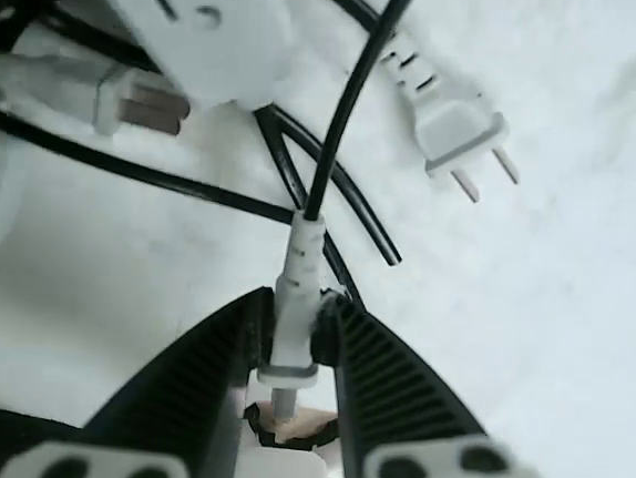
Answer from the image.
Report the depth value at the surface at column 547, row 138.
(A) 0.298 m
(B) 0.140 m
(B)
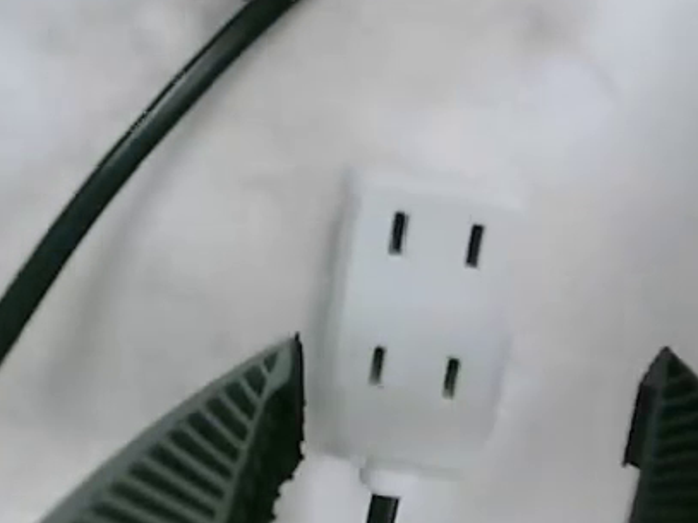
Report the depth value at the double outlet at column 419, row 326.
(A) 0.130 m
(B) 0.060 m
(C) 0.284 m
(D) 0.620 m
(A)
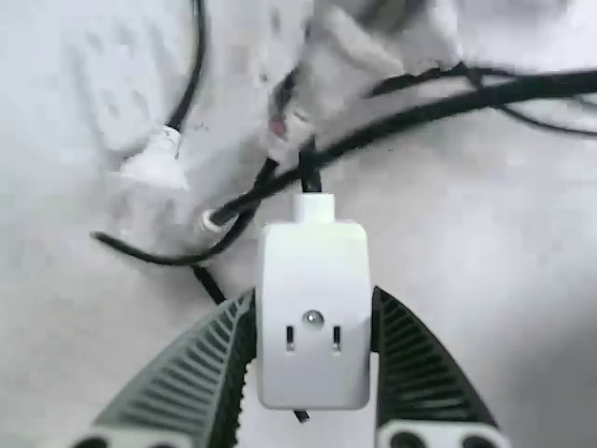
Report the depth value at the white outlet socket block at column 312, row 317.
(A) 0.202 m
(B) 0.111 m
(B)
